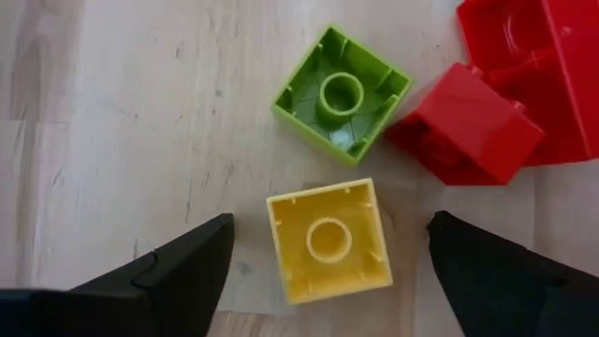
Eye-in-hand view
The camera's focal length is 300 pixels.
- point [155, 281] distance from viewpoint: 2.4 in
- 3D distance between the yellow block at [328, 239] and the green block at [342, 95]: 1.8 in
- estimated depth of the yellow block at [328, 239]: 3.6 in
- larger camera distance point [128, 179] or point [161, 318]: point [128, 179]
